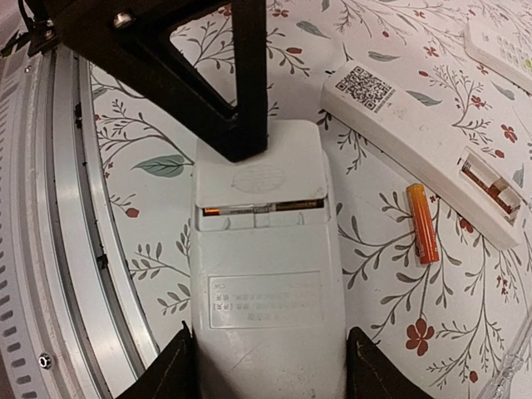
Assume the gripper stays where it is. Does the white remote control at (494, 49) need to move right to align with it? (yes/no)
Answer: no
Is the orange battery to the left of the robot's fingers? (yes/no)
Answer: no
State which side of the image the floral table cover at (445, 319) should be moved toward to align with the gripper.
Answer: left
Picture-wise, is the white remote control up or down from the orange battery?
Answer: up
